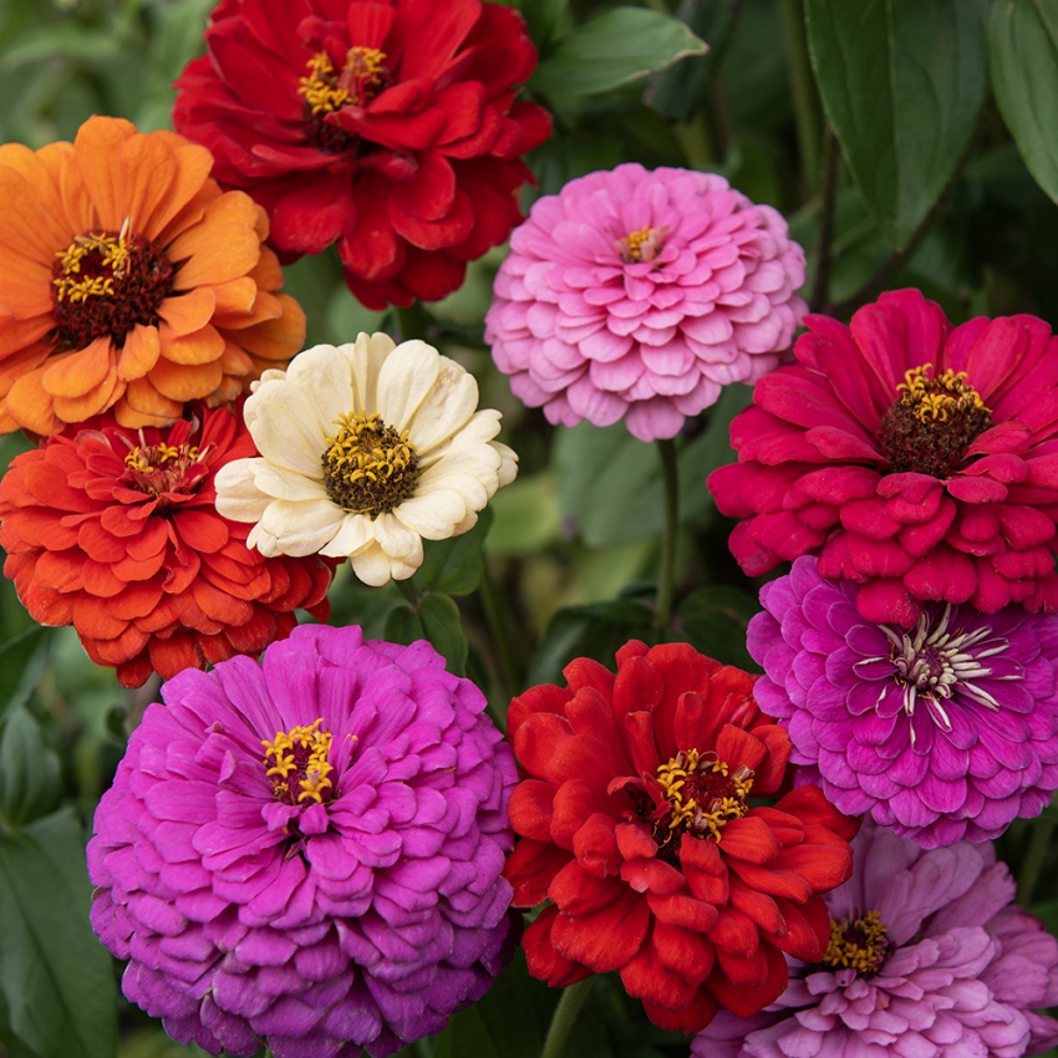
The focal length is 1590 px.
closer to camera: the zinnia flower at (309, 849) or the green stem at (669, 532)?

zinnia flower

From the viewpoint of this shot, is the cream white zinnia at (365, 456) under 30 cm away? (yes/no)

no

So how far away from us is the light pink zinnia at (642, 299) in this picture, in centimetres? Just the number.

37.4

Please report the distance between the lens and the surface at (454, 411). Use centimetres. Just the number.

35.7

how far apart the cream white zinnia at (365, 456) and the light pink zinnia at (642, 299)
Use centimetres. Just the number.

7.6

